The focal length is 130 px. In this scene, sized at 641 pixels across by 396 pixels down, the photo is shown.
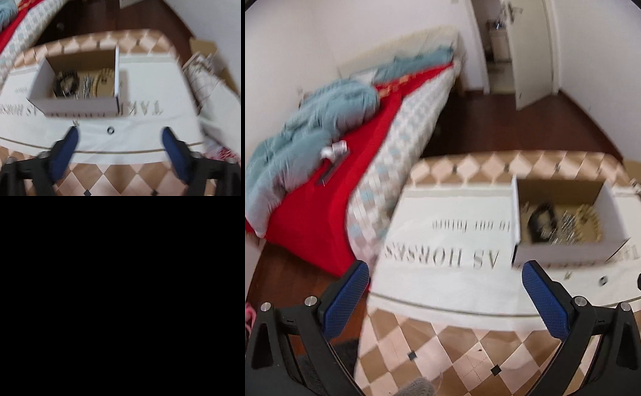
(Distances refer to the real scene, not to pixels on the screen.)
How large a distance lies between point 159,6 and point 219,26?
1.223 m

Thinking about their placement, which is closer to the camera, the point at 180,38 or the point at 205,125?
the point at 205,125

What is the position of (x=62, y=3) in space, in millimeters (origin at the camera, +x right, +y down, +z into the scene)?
(-503, -813, 833)

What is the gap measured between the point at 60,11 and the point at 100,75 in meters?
2.026

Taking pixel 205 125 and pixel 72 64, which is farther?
pixel 205 125

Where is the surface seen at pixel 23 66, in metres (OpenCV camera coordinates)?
(-0.344, -0.110, 0.360)

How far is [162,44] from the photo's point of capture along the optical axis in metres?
0.366

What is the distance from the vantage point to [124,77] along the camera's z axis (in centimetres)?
30.9

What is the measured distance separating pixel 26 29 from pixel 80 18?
42.23 inches

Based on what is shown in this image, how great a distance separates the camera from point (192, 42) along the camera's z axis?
2.269 feet

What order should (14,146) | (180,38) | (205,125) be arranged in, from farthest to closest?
(180,38)
(205,125)
(14,146)

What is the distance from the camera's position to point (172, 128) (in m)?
0.243

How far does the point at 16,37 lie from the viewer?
455 mm

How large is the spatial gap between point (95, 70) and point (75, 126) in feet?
0.479

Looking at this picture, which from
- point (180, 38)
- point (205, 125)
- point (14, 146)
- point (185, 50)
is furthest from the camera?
point (180, 38)

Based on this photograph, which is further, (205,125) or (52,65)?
(205,125)

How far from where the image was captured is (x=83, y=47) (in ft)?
1.225

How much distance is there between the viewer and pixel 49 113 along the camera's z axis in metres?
0.263

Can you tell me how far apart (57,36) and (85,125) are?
133.5 centimetres

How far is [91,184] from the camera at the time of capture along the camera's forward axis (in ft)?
0.647

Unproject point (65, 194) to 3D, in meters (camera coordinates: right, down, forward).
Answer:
(-0.105, 0.187, 0.185)

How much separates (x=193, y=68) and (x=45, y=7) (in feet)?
3.452

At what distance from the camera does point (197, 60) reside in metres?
0.633
